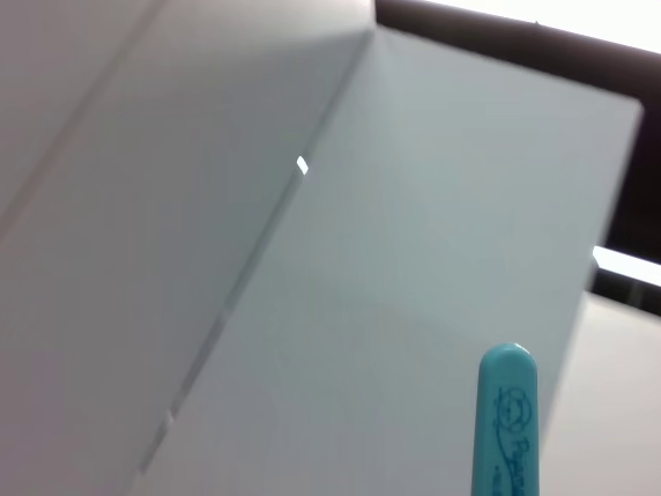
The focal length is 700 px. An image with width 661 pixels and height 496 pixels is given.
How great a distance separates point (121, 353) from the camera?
0.651 metres

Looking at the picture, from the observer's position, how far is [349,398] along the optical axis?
806mm

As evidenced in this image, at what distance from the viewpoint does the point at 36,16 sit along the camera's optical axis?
1.414 ft

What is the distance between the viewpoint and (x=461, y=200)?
3.004ft

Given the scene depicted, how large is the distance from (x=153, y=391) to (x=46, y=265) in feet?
0.839

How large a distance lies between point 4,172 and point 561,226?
0.663 meters

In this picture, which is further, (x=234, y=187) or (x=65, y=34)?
(x=234, y=187)

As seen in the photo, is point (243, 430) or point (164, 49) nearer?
point (164, 49)

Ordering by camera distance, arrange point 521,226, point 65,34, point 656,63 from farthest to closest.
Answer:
point 656,63
point 521,226
point 65,34

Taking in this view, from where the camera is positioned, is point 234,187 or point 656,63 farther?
point 656,63

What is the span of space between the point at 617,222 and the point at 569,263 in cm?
305.6

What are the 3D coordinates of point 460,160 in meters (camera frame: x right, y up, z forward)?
(0.174, 0.117, 0.944)

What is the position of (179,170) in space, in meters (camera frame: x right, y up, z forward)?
(-0.136, 0.070, 0.636)

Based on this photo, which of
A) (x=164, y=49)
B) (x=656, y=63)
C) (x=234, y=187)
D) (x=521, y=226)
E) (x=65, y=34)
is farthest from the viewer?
(x=656, y=63)

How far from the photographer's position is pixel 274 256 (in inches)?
35.22

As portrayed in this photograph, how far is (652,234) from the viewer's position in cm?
366.8

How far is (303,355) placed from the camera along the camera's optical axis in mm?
833

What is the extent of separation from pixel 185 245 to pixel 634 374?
102.41 inches

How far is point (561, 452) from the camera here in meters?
2.707

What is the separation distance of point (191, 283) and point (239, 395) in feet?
0.541

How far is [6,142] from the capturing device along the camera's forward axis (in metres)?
0.442

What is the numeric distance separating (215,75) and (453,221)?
0.390 m

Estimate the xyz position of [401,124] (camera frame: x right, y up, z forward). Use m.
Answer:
(0.098, 0.171, 0.977)
